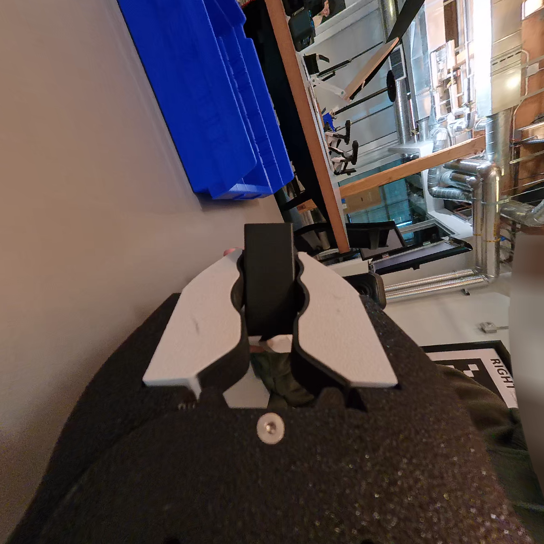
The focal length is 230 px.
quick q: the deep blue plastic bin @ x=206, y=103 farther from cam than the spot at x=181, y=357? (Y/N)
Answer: Y
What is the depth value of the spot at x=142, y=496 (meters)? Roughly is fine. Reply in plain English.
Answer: The distance between the lens and the spot at x=142, y=496 is 0.04 m.
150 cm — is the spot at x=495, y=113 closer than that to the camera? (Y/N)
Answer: N
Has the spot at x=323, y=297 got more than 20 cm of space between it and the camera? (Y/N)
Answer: N
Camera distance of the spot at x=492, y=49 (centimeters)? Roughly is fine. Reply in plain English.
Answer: Relative to the camera, the spot at x=492, y=49 sits at a depth of 237 cm.
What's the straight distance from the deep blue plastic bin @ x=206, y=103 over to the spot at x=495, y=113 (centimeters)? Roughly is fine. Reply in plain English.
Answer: The Euclidean distance from the deep blue plastic bin @ x=206, y=103 to the spot at x=495, y=113 measures 386 cm.
